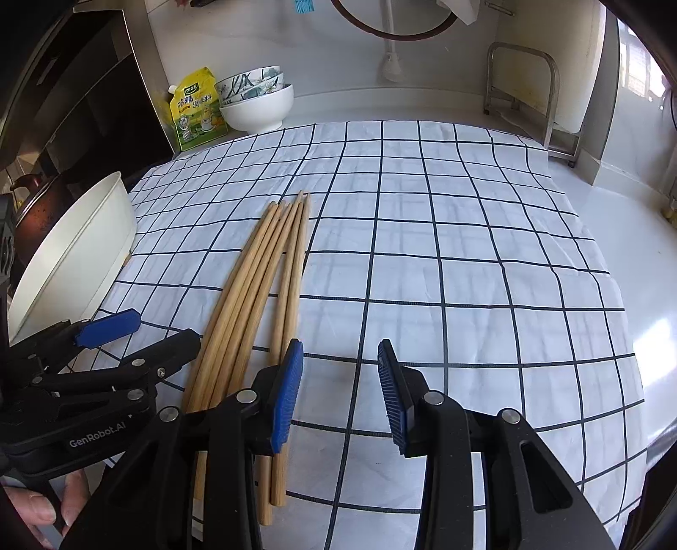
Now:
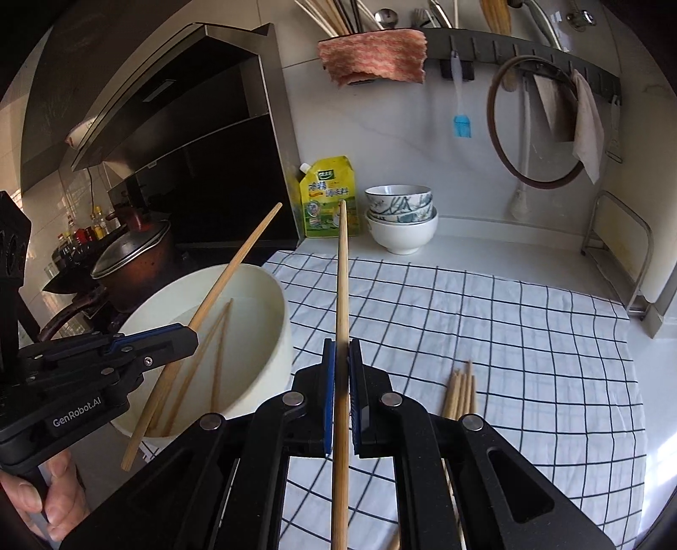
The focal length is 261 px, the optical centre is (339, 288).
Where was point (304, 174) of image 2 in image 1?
[172, 95]
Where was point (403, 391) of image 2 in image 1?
[216, 235]
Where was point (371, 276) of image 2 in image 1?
[221, 155]
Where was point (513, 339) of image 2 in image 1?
[368, 167]
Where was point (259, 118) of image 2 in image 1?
[126, 59]
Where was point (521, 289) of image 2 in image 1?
[383, 125]
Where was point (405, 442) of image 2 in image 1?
on the gripper
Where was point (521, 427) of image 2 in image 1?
[370, 251]
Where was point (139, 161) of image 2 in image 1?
[43, 140]
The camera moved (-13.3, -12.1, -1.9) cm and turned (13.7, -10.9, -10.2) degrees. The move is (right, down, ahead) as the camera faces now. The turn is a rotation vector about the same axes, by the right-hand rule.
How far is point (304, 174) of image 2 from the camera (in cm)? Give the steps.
In image 1: (172, 95)
Lens distortion: too large to triangulate
Depth ≈ 54.4 cm
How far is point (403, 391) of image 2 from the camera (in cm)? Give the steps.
In image 1: (216, 235)
Lens distortion: too large to triangulate
Depth ≈ 26.0 cm
